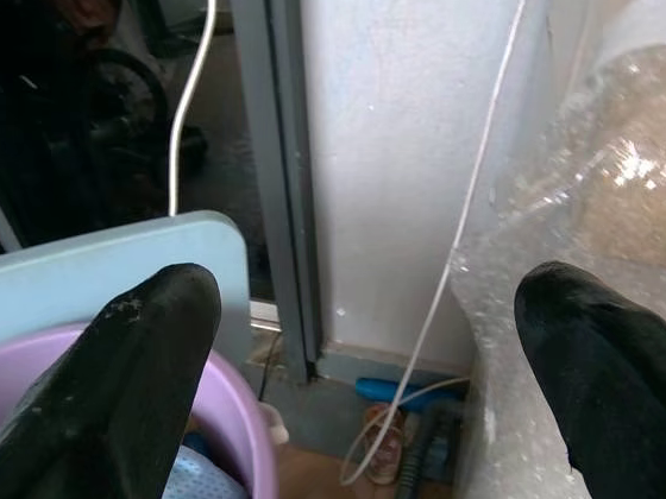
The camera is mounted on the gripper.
1. which of pixel <427, 469> and pixel <207, 307> does the camera see from farther away
pixel <427, 469>
2. Does pixel <287, 207> fall at a range of less than 40cm from the camera?
no
3. What margin of depth does pixel <265, 39> have over pixel <219, 463>?
approx. 25.8cm
4. Using depth, how far is pixel <427, 469> from pixel <207, 307>?
approx. 91.7cm
5. Tell me by how much pixel <451, 481> is farther from the camera than pixel <609, 366>.
approx. 81.7cm
